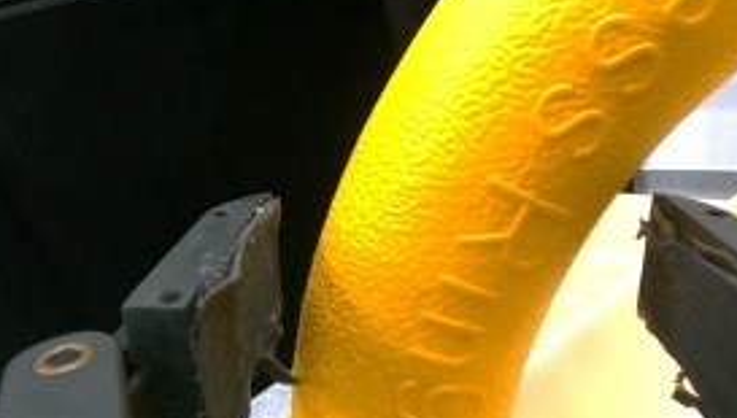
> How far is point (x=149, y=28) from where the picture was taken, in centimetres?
100.8 centimetres
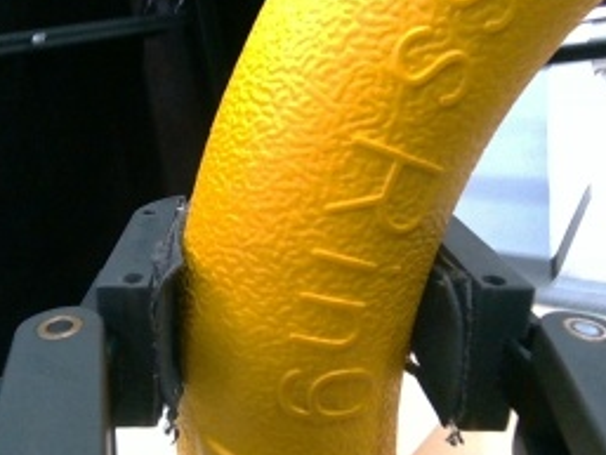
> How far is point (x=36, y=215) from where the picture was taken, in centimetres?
119.1 centimetres
